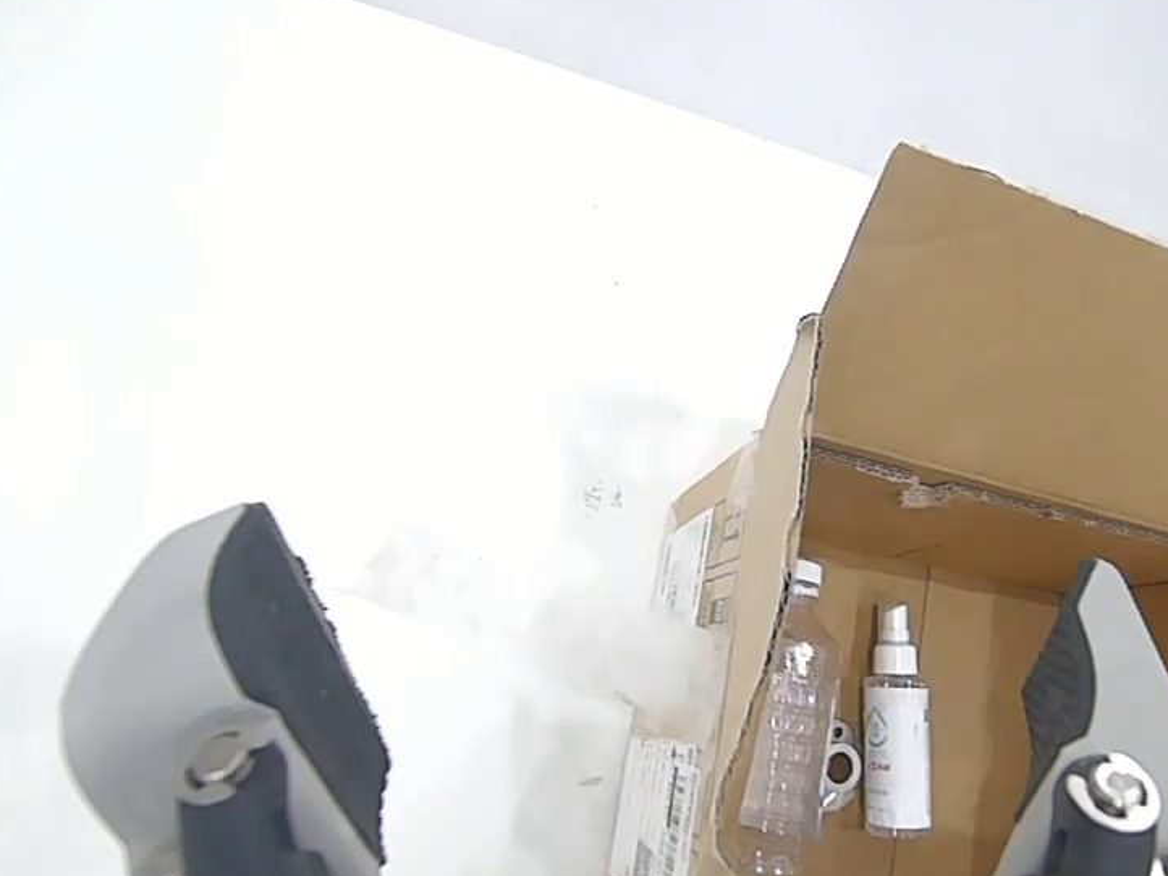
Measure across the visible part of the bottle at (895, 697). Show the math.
True size ≈ 13.5 cm
Endpoints: (894, 606), (898, 836)
Size in the image = sqrt((898 - 894)^2 + (836 - 606)^2) = 230 px
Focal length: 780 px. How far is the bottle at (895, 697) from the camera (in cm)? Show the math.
Distance from the camera = focal length * true size / size in the image = 780 * 13.5 / 230 = 45.8 cm
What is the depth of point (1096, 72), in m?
1.52
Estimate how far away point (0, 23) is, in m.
0.41
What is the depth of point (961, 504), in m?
0.38
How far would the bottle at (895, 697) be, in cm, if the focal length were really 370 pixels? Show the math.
Distance from the camera = focal length * true size / size in the image = 370 * 13.5 / 230 = 21.7 cm
